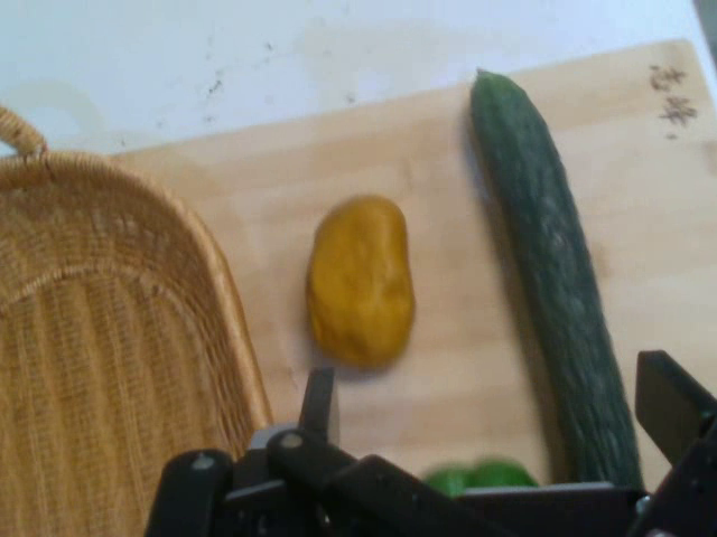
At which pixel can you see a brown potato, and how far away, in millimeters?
(360,282), 355 millimeters

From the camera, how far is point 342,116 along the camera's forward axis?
45.3 centimetres

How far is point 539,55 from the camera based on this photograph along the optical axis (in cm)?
44.3

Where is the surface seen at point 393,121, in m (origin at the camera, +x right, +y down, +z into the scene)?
(0.023, -0.096, 0.444)

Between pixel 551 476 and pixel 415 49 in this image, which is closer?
pixel 551 476

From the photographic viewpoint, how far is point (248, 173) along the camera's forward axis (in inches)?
17.68

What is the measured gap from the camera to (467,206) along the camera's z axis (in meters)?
0.413

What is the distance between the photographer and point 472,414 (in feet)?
1.227

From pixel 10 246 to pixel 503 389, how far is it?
1.026 ft

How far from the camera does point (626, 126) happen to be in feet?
1.356

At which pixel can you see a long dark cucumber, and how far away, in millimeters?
[552,269], 357 millimeters

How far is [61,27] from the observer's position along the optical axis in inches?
20.91

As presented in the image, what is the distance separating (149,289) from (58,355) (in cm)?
6.8

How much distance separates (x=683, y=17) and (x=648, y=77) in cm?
5.1

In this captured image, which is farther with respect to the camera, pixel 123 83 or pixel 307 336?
pixel 123 83

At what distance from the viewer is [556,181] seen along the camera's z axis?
36.7cm

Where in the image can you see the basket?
(101, 336)

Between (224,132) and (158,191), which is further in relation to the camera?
(224,132)

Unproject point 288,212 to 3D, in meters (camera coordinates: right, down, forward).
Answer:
(-0.045, -0.036, 0.434)

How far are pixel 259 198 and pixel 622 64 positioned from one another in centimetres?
24.4
